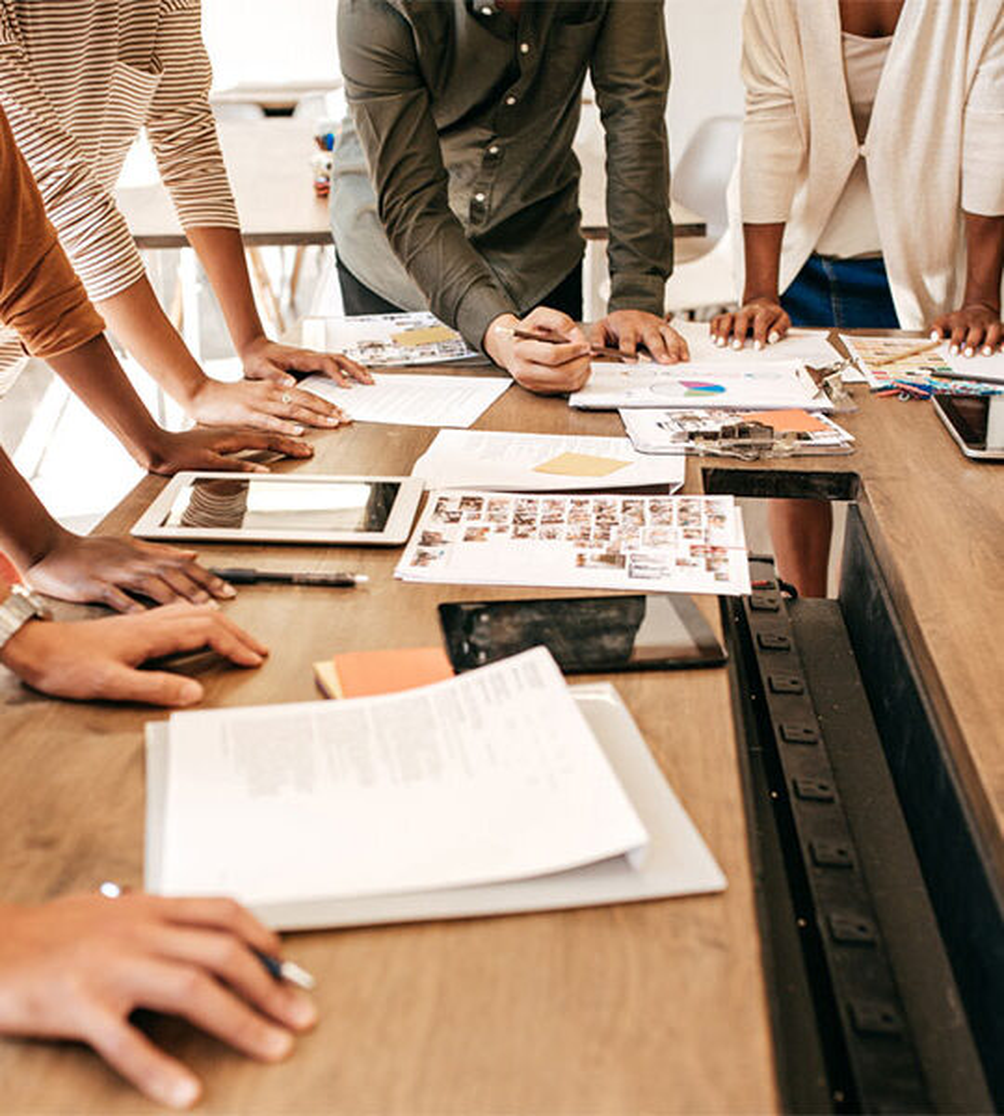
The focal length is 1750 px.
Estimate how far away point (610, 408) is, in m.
1.798
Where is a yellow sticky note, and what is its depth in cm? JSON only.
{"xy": [581, 465], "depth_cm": 161.1}
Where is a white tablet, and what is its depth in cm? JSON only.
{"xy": [285, 510], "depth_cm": 151.3}
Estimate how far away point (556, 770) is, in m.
1.134
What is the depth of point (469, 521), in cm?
148.9
